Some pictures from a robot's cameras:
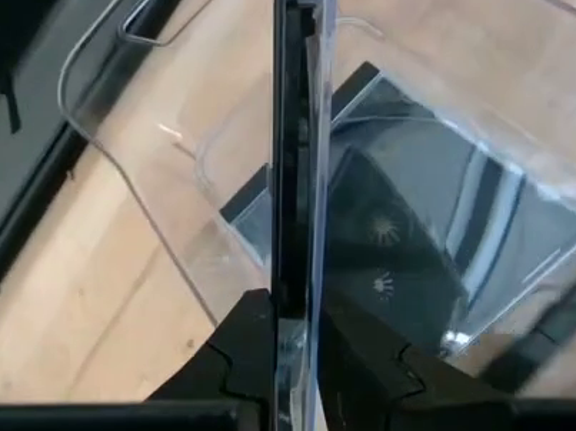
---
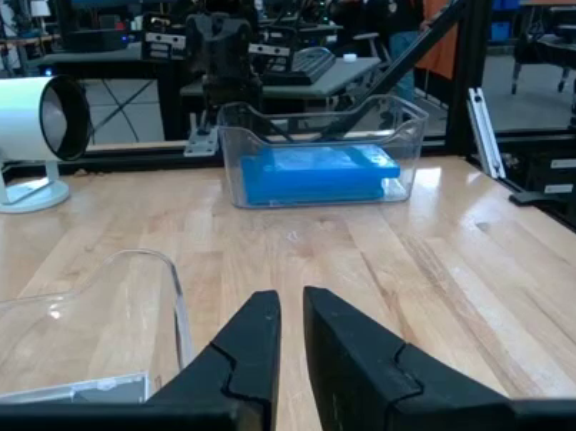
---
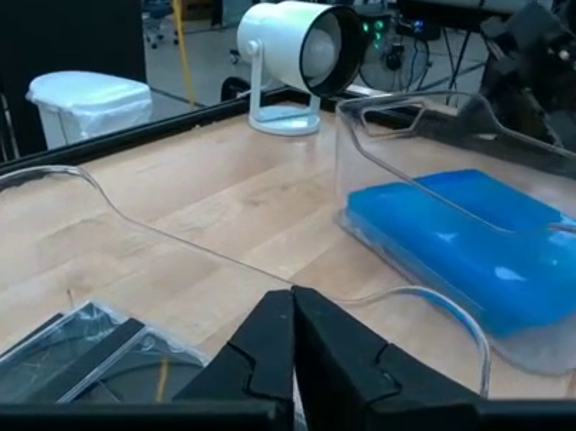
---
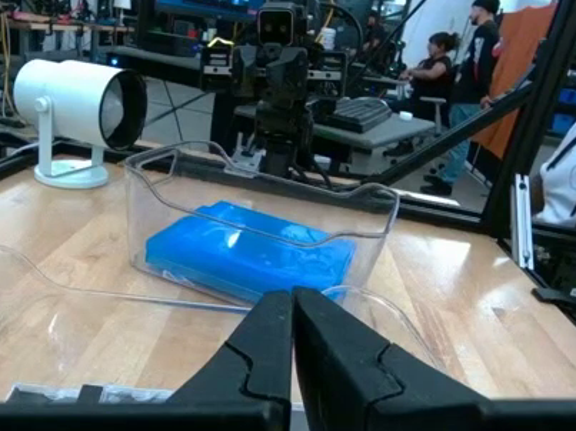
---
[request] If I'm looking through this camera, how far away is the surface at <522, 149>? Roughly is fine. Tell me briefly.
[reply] Estimated at 762 mm.
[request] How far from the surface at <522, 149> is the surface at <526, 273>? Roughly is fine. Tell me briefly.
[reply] Roughly 204 mm.
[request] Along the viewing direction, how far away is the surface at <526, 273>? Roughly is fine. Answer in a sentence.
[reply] I'd estimate 685 mm.
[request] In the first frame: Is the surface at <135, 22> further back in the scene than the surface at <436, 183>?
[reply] yep
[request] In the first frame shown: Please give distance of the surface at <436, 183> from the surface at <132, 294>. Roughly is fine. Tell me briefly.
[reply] Roughly 205 mm in a straight line.
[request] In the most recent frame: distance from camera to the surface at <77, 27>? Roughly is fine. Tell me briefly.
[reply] Maybe 3744 mm.
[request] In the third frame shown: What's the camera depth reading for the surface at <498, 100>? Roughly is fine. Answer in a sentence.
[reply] That's 472 mm.
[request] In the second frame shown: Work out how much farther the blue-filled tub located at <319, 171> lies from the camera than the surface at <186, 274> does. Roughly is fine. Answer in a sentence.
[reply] The gap is 139 mm.
